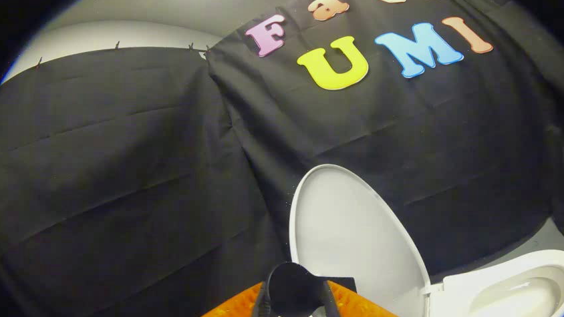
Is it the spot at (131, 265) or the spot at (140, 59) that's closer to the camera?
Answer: the spot at (131, 265)
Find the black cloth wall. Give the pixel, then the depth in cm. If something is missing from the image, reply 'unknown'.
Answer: (125, 177), 67.5 centimeters
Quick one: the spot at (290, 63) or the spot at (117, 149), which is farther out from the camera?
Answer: the spot at (290, 63)
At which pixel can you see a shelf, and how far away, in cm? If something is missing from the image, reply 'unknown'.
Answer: unknown
